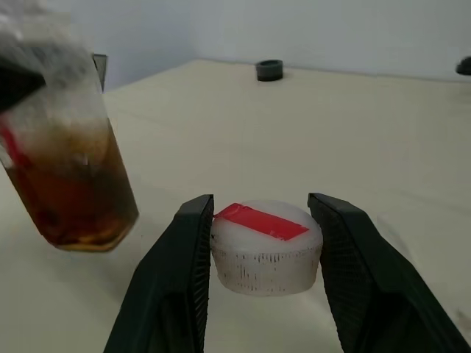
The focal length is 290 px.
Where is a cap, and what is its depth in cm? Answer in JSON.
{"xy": [266, 249], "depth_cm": 7.7}
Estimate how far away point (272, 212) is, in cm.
9.1
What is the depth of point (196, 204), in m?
0.09
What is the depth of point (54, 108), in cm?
14.8
